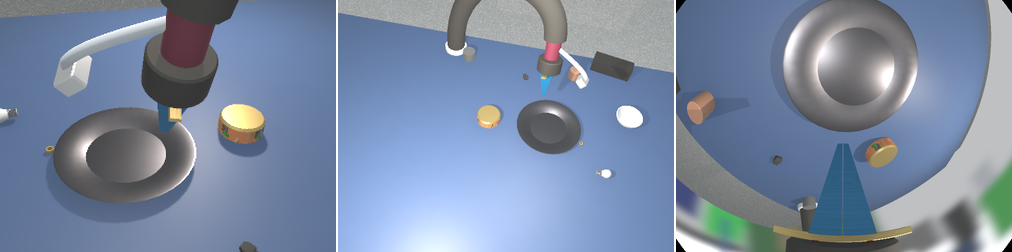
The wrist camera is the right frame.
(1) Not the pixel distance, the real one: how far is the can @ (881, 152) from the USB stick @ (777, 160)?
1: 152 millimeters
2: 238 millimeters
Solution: 2
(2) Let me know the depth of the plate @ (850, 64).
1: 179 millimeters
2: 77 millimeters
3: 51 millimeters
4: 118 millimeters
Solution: 1
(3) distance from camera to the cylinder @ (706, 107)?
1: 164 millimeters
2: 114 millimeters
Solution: 2
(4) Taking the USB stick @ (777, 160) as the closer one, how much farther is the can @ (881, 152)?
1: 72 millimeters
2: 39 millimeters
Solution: 2
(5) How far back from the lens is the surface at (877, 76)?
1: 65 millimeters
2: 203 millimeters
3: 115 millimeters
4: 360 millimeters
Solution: 2
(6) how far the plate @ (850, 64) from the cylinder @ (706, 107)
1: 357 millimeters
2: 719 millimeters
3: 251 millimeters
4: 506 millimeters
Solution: 3
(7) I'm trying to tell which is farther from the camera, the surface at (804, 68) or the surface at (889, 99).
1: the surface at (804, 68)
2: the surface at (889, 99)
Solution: 2
